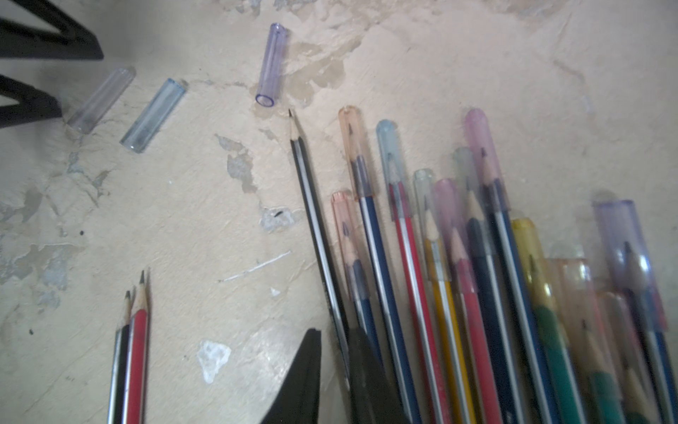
Comparing how far the point at (x=400, y=213) and the point at (x=141, y=131) are from the camera, the nearer is the point at (x=400, y=213).
The estimated depth of the point at (x=471, y=337) from the camera is 98 mm.
Of the point at (x=550, y=348) and the point at (x=119, y=121), the one sitting further away is the point at (x=119, y=121).
The vector from the point at (x=400, y=213) to the point at (x=165, y=322) has a length of 130 mm.
The point at (x=550, y=348) and the point at (x=119, y=121) sit about 257 mm from each other.
Along the camera's viewing axis, the point at (x=138, y=253) is 134 mm out.
The z-distance from the camera to the point at (x=165, y=322) is 123 mm.
